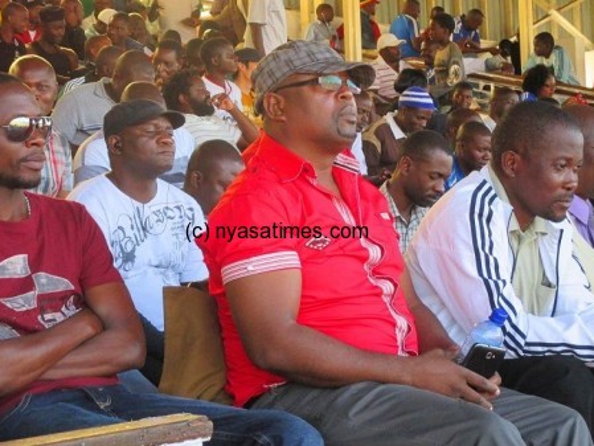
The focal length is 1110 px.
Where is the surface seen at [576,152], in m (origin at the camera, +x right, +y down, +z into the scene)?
(0.93, -0.23, 3.74)

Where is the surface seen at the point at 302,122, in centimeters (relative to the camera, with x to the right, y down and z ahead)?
(2, -31, 340)

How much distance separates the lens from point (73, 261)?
3.16 meters

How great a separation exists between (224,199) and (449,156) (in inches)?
121

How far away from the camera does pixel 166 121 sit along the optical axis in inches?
198

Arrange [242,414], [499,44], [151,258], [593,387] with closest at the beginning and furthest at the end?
[242,414] → [593,387] → [151,258] → [499,44]

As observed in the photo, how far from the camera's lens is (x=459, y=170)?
284 inches

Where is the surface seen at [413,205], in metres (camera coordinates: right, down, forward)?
(0.63, -0.09, 6.08)

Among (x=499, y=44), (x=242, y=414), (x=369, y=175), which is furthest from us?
(x=499, y=44)

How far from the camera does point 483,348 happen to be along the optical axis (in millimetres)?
3133

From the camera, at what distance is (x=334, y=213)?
10.7 ft

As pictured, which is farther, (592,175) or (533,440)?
(592,175)

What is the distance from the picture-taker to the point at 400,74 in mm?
10911

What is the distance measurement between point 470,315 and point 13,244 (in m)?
1.39

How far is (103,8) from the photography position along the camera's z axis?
12902 mm

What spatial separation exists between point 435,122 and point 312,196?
6.26 meters

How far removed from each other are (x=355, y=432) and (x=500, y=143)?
134 centimetres

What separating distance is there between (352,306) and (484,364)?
41 cm

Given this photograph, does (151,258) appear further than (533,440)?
Yes

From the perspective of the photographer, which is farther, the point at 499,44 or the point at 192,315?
the point at 499,44

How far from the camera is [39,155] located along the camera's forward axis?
3174mm

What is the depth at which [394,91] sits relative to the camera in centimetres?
1171

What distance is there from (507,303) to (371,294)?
1.52 feet
